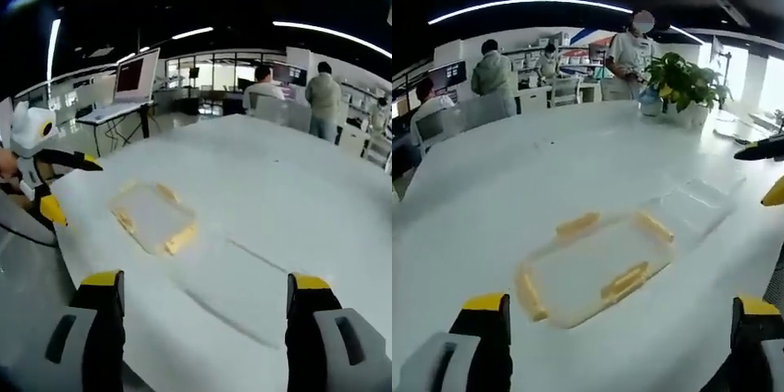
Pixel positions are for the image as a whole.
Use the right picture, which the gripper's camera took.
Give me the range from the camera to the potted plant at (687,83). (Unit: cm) Depth: 61.5 centimetres.
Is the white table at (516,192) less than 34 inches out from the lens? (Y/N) Y
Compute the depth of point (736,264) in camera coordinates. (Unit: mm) Its depth is about 199 millimetres.
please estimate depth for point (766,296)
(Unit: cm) About 15.1 centimetres.
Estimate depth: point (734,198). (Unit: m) That's 0.316 metres.
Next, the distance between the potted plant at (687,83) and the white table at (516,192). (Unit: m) About 0.732 metres apart.
